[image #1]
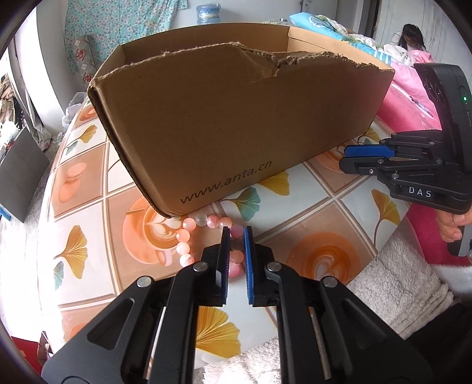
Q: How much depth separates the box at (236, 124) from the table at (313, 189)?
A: 62 millimetres
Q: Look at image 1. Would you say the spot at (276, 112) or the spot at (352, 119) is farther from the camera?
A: the spot at (352, 119)
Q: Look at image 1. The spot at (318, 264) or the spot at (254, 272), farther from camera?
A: the spot at (318, 264)
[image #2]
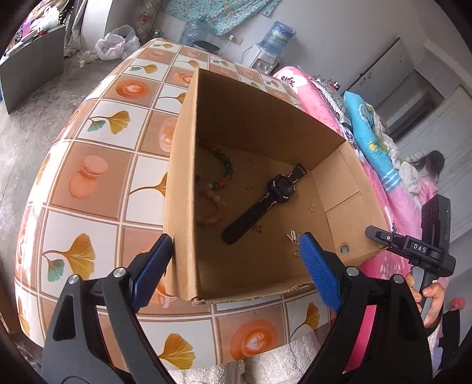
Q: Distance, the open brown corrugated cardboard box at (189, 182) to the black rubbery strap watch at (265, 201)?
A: 178 millimetres
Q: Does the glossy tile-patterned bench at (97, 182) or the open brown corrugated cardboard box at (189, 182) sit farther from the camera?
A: the glossy tile-patterned bench
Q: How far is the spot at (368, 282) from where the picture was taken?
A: 60 millimetres
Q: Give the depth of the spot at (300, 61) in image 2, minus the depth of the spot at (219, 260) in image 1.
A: 1652 millimetres
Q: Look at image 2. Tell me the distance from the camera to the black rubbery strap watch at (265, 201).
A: 264 millimetres
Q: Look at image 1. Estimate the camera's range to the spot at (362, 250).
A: 122 millimetres
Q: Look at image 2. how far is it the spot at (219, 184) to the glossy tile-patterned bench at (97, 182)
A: 158 millimetres
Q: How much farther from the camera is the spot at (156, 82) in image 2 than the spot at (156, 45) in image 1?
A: 116 millimetres
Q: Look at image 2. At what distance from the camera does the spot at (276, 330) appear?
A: 180 millimetres
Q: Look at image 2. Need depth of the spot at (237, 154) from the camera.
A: 290 millimetres
